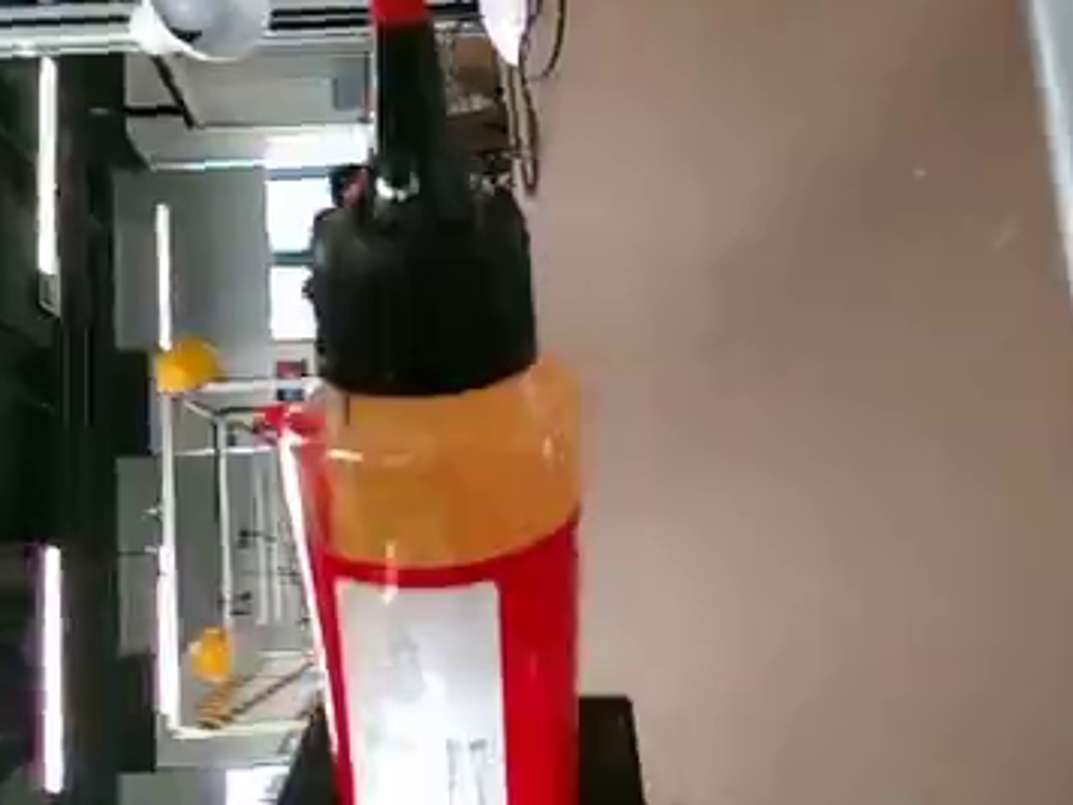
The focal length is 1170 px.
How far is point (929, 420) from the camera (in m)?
0.29
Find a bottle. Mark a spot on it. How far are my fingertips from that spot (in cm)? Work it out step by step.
Where the fingertips would meet: pixel (482, 743), depth ≈ 15.6 cm
Bottle: pixel (432, 447), depth ≈ 10.5 cm
Ahead = object depth − fingertip depth = 10.5 − 15.6 = -5.1 cm
Right of the fingertips ≈ -0.2 cm
Down from the fingertips ≈ -4.4 cm
Distance = √(ahead² + right² + down²) = √((-5.1)² + (-0.2)² + (-4.4)²) = 6.7 cm
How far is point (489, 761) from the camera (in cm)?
11.5
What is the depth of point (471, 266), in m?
0.10
